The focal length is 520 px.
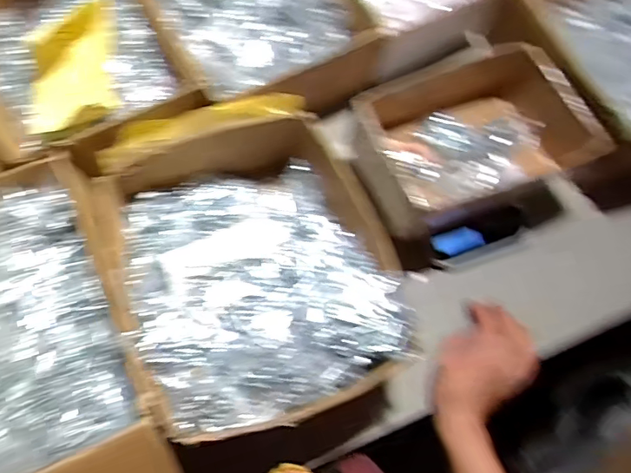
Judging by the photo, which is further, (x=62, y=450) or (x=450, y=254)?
(x=450, y=254)

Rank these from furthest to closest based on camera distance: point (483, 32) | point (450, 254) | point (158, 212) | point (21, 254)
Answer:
1. point (483, 32)
2. point (450, 254)
3. point (158, 212)
4. point (21, 254)

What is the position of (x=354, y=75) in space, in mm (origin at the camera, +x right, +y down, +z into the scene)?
(51, -220, 709)

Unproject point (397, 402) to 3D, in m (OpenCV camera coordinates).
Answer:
(0.091, 0.190, 0.624)

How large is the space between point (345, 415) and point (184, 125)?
1.261ft

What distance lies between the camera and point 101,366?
509 mm

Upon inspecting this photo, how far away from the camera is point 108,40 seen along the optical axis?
2.109ft

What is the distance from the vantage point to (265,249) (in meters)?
0.56

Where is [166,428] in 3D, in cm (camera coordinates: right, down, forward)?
(-14.2, 18.1, 48.0)

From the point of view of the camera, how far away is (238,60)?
28.50 inches

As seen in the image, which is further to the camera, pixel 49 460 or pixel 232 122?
pixel 232 122

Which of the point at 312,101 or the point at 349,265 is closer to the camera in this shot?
the point at 349,265

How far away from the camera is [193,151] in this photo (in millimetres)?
634

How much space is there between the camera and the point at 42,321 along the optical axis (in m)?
0.52

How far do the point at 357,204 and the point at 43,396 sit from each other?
38.4 centimetres

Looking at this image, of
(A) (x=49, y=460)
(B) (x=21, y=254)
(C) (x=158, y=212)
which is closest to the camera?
(A) (x=49, y=460)

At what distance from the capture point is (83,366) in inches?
19.97

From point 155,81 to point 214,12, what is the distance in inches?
5.98

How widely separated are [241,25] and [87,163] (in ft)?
1.05

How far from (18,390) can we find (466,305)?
516 mm

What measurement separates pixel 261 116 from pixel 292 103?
3.9 centimetres

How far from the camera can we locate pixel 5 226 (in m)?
0.54

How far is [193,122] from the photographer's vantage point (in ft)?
1.99
